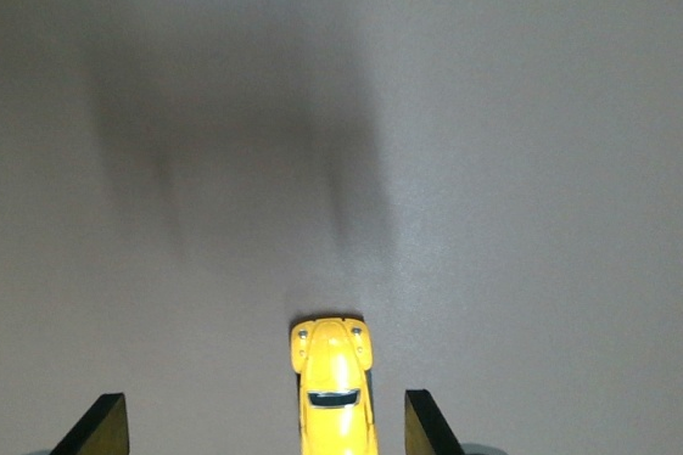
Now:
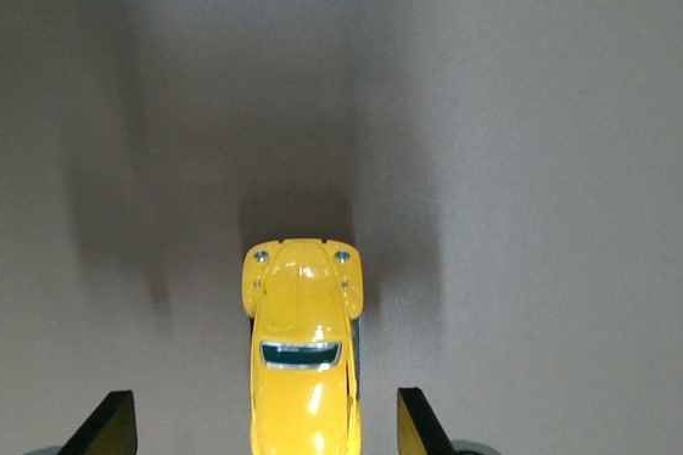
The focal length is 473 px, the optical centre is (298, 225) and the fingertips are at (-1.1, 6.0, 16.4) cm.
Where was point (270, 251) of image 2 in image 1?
[308, 329]
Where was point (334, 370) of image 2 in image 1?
[356, 406]
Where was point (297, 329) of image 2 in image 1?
[330, 380]
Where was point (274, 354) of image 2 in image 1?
[316, 399]
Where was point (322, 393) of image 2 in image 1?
[349, 422]
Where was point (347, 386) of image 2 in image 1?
[366, 416]
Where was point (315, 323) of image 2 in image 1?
[342, 376]
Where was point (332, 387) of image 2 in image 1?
[356, 417]
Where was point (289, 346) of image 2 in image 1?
[326, 393]
